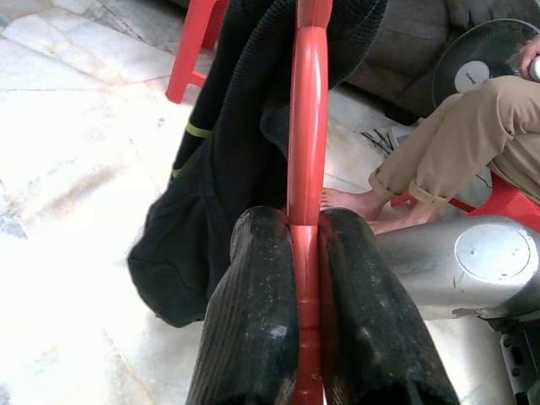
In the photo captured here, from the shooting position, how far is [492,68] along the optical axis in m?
1.06

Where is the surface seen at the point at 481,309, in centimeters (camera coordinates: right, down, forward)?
(17.0, 8.3, 27.6)

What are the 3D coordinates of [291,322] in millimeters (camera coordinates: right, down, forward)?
(3, 20, 58)

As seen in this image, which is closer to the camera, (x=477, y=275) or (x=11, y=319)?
(x=477, y=275)

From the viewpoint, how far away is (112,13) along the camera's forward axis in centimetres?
116.8

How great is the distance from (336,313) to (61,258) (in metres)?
0.82

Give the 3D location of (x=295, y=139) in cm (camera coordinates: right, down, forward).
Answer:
(0.6, -1.7, 8.6)

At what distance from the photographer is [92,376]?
0.65 m

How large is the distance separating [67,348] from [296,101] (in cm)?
75.8

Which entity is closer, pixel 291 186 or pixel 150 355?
pixel 291 186

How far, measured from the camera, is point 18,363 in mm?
617

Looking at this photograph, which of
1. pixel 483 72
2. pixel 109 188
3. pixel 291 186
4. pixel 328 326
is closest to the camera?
pixel 328 326

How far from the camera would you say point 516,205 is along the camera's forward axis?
2.802 feet

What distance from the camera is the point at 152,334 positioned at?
722mm

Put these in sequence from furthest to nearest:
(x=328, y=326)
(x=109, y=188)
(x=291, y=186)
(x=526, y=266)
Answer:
(x=109, y=188) > (x=526, y=266) > (x=291, y=186) > (x=328, y=326)

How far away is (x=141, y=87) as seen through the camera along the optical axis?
1.06 metres

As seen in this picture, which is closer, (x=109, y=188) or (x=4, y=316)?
(x=4, y=316)

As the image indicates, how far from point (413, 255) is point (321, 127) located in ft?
0.77

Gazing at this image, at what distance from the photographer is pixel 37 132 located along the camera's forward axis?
33.50 inches

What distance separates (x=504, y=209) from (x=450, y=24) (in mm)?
670

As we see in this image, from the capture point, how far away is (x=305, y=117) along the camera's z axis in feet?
0.28

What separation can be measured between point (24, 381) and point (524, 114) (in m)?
1.15

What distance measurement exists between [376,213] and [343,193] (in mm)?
122
